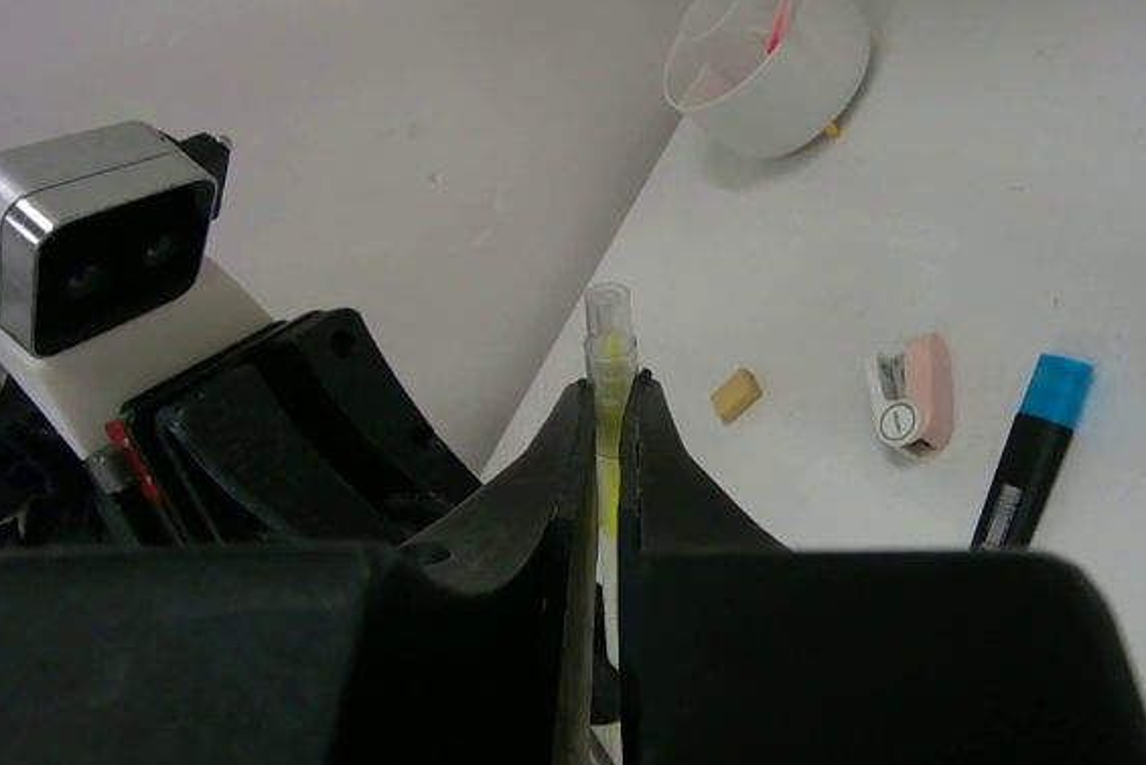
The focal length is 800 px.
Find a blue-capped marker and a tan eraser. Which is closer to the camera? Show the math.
Blue-capped marker: pixel (1041, 431), depth ~ 37.2 cm
Tan eraser: pixel (735, 396), depth ~ 54.5 cm
Comparison: 37.2 < 54.5
Closer: blue-capped marker
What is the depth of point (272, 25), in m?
0.651
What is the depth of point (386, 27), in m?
0.690
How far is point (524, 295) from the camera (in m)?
0.799
